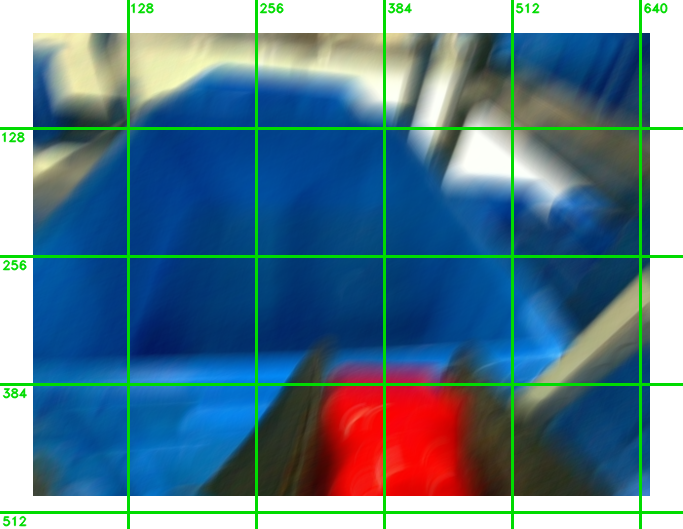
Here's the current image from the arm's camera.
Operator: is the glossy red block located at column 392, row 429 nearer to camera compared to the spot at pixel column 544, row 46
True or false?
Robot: true
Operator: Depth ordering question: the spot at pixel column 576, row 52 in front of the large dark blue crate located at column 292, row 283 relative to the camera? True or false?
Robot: false
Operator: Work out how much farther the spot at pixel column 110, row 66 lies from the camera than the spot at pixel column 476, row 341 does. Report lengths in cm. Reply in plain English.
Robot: The depth offset of the spot at pixel column 110, row 66 relative to the spot at pixel column 476, row 341 is 54.5 cm.
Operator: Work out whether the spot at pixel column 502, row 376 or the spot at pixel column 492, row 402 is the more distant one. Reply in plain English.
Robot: For the spot at pixel column 502, row 376 versus the spot at pixel column 492, row 402, the deeper object is the spot at pixel column 502, row 376.
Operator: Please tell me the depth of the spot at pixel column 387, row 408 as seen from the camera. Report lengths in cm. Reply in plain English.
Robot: The distance from the camera to the spot at pixel column 387, row 408 comes out to 8.0 cm.
